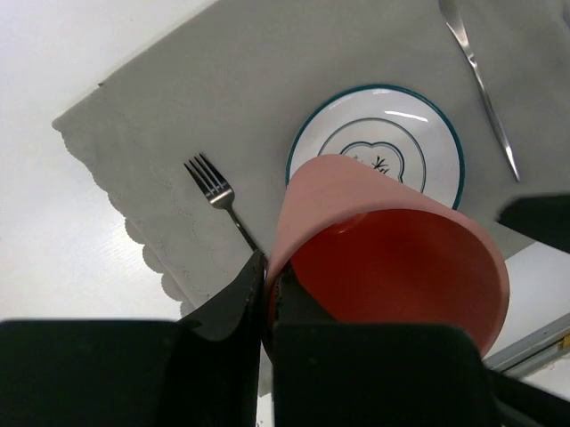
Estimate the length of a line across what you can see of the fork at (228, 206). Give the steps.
True size ≈ 11.5 cm
Edge pixels: (193, 157), (259, 248)
Size in pixels = √((259 - 193)² + (248 - 157)²) = 112 px
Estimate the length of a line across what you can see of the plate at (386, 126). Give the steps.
True size ≈ 16.4 cm
Edge pixels: (301, 128), (462, 153)
Size in pixels = √((462 - 301)² + (153 - 128)²) = 163 px
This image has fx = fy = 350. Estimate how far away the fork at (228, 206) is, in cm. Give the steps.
Depth = focal length × true size / size in pixels = 350 × 11.5 / 112 = 35.9 cm
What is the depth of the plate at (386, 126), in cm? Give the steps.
Depth = focal length × true size / size in pixels = 350 × 16.4 / 163 = 35.2 cm
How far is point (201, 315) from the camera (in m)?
0.081
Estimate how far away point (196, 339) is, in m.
0.042
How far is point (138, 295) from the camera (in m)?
0.384
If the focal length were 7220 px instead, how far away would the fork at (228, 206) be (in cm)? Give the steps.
Depth = focal length × true size / size in pixels = 7220 × 11.5 / 112 = 741.3 cm
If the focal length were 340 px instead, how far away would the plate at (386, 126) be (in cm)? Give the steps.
Depth = focal length × true size / size in pixels = 340 × 16.4 / 163 = 34.2 cm
